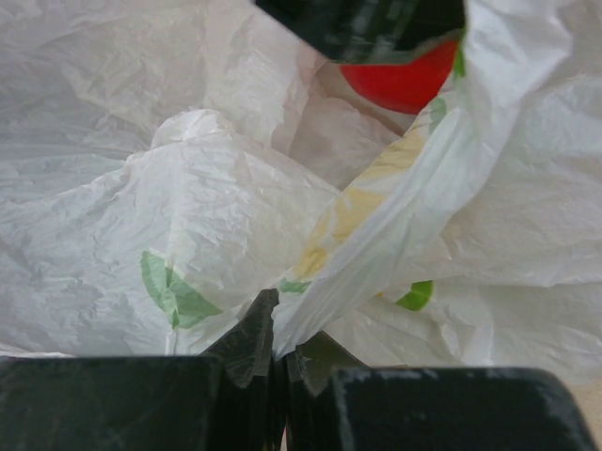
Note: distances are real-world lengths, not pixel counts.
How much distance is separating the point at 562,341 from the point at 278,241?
0.113m

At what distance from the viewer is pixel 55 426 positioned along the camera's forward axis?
2.9 cm

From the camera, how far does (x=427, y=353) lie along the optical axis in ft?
0.524

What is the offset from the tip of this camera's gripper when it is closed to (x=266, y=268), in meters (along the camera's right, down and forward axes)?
(-0.006, -0.011, 0.015)

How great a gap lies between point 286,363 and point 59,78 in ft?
0.695

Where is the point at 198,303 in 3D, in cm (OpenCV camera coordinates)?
(-4.0, 3.0, 15.7)

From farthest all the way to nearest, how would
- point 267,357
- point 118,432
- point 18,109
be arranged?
point 18,109 > point 267,357 > point 118,432

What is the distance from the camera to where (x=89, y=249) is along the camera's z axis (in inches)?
7.40

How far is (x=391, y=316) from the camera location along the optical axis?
0.526 ft

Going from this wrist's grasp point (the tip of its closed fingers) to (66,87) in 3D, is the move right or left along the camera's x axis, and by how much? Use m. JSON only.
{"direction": "left", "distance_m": 0.119}

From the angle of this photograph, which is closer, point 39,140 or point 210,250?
point 210,250

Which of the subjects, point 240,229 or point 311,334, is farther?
point 240,229

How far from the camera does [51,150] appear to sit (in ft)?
0.691

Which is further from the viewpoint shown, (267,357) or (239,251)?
(239,251)

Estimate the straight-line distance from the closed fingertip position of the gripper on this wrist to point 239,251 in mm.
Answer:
29

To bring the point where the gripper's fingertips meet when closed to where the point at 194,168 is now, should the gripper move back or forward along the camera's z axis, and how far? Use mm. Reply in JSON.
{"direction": "forward", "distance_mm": 22}

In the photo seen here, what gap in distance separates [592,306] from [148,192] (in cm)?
18.2

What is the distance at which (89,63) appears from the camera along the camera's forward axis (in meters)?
0.216

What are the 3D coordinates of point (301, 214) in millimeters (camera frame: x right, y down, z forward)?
(0, -4, 164)

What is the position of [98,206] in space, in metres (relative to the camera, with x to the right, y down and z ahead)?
(-0.097, -0.009, 0.191)

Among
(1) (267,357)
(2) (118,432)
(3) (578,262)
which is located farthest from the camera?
(3) (578,262)

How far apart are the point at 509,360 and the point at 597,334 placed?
0.031m

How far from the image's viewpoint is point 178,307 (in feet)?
0.507

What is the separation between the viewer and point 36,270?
0.623 feet

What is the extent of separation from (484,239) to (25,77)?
0.780 feet

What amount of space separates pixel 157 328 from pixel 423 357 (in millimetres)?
109

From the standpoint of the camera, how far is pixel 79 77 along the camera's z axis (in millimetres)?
215
